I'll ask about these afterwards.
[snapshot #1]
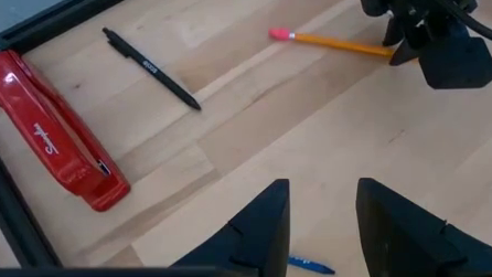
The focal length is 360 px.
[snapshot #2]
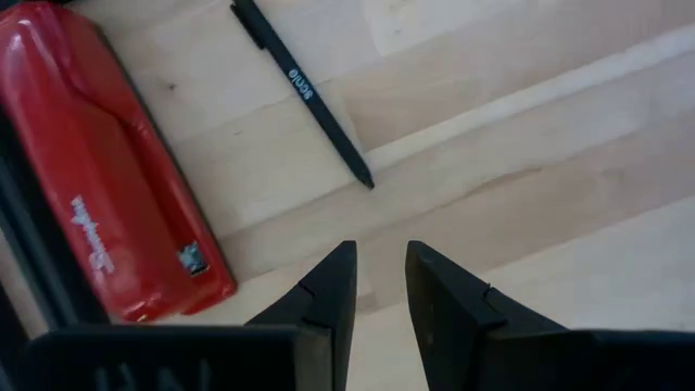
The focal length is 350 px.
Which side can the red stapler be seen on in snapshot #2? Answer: Left
